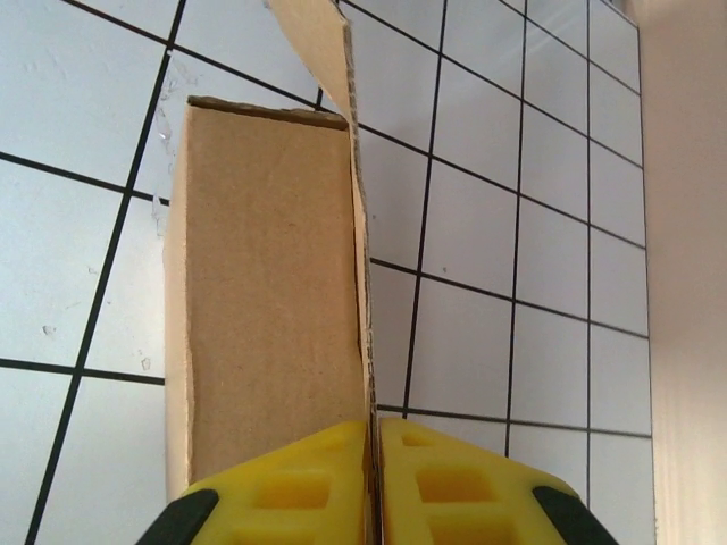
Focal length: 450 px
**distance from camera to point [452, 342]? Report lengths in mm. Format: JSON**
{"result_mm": 345}

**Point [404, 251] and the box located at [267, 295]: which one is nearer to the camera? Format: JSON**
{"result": "box located at [267, 295]"}

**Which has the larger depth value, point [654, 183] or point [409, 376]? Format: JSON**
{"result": "point [654, 183]"}

